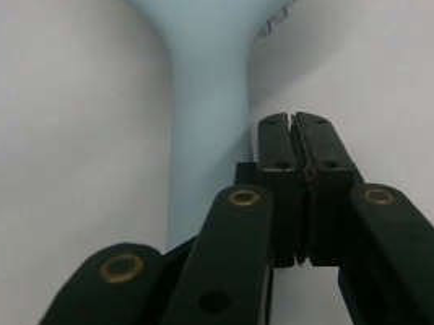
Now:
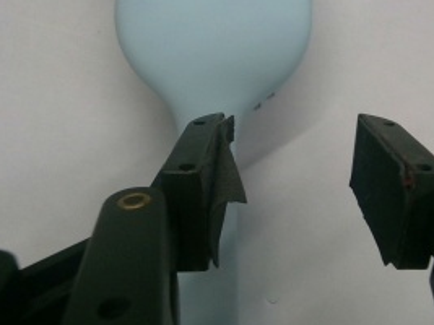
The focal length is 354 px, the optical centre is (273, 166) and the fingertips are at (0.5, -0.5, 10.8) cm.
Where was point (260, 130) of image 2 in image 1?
[268, 63]
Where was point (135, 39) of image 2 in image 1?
out of view
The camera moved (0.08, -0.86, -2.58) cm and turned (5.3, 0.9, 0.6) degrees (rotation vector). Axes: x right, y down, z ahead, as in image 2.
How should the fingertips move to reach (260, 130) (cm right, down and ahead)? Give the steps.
Match in image 1: (268, 63)
Lens distortion: small
Corrected for the turn = (268, 63) rotated by (-5.3, -0.9, -0.6) degrees = (262, 98)
Shift in y = 98 - 130 = -32 px
Pixels from centre = 98 - 166 = -68 px
Depth = (focal length * move down - pixels from centre * move ahead) / shift = (354 * (-0.86) - (-68) * (-2.58)) / (-32) = (-304.44 - 175.44) / (-32) = -479.88 / (-32) = 15.0 cm
Right of the camera = (x - centre x) * depth / focal length = (260 - 273) * 15.0 / 354 = -0.6 cm
Down from the camera = (y - centre y) * depth / focal length = (130 - 166) * 15.0 / 354 = -1.5 cm
From the fingertips = (right, down, depth) - fingertips = (-0.6, -1.5, 15.0) - (0.5, -0.5, 10.8) = (-1.1, -1.0, 4.2) cm
If I closed now, would that point be between the fingertips? no
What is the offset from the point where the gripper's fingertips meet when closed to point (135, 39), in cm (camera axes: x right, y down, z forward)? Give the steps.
Match in image 1: out of view, so can't triangulate
Depth: about 11.1 cm
Right of the camera = (x - centre x) * depth / focal length = (135 - 273) * 11.1 / 354 = -4.3 cm
Down from the camera = (y - centre y) * depth / focal length = (39 - 166) * 11.1 / 354 = -4.0 cm
From the fingertips = (right, down, depth) - fingertips = (-4.3, -4.0, 11.1) - (0.5, -0.5, 10.8) = (-4.8, -3.5, 0.3) cm
If I closed now, would that point be between the fingertips? no
